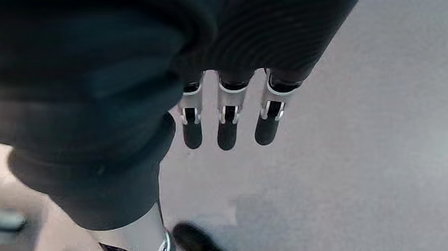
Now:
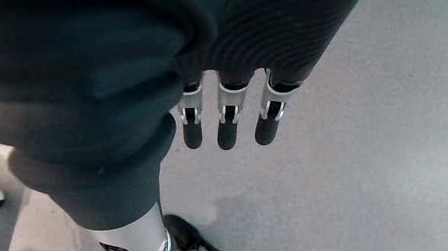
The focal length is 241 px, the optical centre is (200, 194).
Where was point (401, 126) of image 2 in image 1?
[419, 106]
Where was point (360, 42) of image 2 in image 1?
[365, 22]
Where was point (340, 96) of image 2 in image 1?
[348, 82]
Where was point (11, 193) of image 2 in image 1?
[32, 215]
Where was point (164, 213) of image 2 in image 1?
[175, 218]
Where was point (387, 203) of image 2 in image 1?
[411, 189]
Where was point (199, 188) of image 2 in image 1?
[209, 192]
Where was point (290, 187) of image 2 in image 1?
[303, 182]
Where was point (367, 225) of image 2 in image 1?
[392, 215]
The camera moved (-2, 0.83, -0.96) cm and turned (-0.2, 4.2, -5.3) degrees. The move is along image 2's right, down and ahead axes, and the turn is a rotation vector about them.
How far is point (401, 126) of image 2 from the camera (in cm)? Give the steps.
Match in image 1: (419, 106)
Lens distortion: small
With the camera's turn undone = (419, 106) rotated by (0.2, -4.2, 5.3) degrees = (396, 129)
Parallax in x = 396 - 401 = -5 px, too small to triangulate
Estimated depth ~ 64.1 cm
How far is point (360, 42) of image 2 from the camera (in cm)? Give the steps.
Match in image 1: (365, 22)
Lens distortion: small
With the camera's turn undone = (365, 22) rotated by (0.2, -4.2, 5.3) degrees = (355, 43)
Parallax in x = 355 - 360 = -5 px, too small to triangulate
Estimated depth ~ 68.8 cm
